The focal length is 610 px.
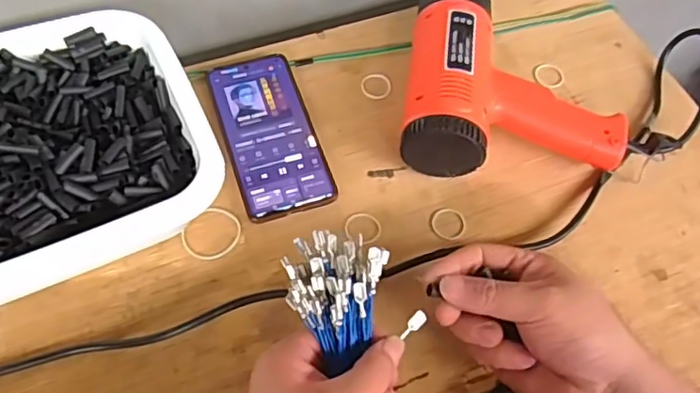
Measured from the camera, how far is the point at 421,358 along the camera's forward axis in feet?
1.494

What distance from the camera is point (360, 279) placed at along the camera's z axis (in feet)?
1.244

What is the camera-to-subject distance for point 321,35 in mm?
609

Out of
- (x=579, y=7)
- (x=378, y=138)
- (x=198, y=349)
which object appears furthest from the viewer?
(x=579, y=7)

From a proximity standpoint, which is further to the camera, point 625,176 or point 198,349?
point 625,176

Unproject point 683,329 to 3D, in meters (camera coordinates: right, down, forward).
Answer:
(0.260, 0.104, 0.473)

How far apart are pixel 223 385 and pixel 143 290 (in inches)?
3.92

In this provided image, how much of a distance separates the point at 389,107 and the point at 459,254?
20.0 centimetres

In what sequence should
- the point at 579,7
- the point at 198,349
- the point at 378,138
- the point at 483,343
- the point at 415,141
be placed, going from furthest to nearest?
the point at 579,7
the point at 378,138
the point at 415,141
the point at 198,349
the point at 483,343

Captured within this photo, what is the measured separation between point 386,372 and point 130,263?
0.230m

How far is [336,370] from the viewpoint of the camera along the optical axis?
372mm

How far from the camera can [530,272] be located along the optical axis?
1.323 ft

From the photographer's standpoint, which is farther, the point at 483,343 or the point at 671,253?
the point at 671,253

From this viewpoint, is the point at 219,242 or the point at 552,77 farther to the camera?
the point at 552,77

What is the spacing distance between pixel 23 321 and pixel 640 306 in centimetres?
47.0

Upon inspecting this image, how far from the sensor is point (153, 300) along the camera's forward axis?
46.4 centimetres

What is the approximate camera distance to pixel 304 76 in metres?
0.581

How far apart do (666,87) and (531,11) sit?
0.530 feet

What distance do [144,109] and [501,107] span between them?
29.5 centimetres

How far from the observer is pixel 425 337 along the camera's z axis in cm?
46.4

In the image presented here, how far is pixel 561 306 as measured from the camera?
367 millimetres

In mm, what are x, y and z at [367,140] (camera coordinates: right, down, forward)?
(16, -51, 552)

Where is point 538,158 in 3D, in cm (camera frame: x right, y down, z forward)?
(17.1, -3.5, 55.1)
